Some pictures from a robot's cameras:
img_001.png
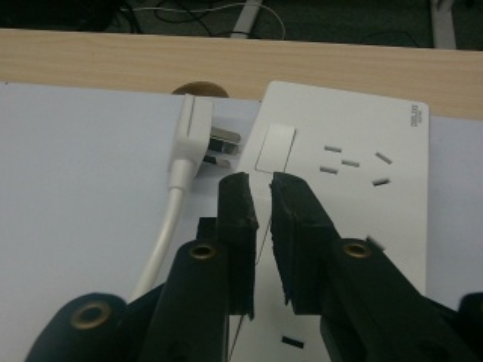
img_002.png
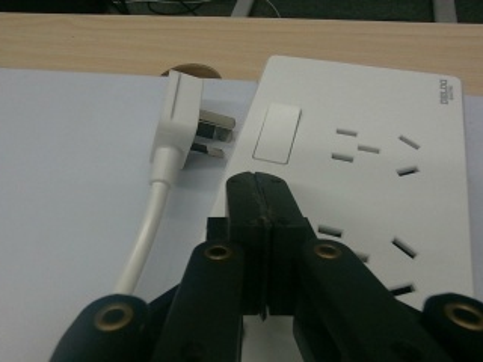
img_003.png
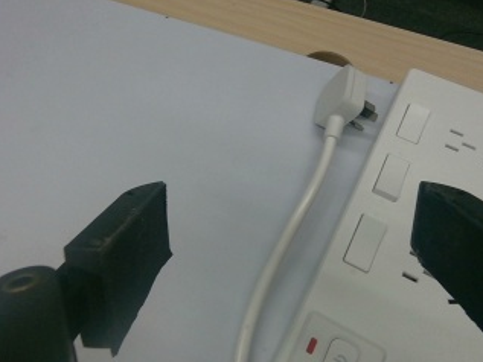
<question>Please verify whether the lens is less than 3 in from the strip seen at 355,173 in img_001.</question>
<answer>No</answer>
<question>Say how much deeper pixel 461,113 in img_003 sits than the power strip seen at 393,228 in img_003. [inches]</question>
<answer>1.4 in</answer>
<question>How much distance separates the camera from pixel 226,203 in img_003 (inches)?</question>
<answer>8.3 in</answer>
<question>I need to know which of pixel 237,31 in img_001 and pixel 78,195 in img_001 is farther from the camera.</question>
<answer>Pixel 237,31 in img_001</answer>
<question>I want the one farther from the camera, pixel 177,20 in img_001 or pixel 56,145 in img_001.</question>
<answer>Pixel 177,20 in img_001</answer>
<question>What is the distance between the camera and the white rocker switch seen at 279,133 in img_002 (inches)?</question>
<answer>5.3 in</answer>
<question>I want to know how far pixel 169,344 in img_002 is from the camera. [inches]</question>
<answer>1.9 in</answer>
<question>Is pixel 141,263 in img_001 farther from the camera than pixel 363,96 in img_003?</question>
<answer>No</answer>
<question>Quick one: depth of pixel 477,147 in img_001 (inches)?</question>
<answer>7.4 in</answer>
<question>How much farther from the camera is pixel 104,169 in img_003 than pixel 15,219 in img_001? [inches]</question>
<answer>1.8 in</answer>
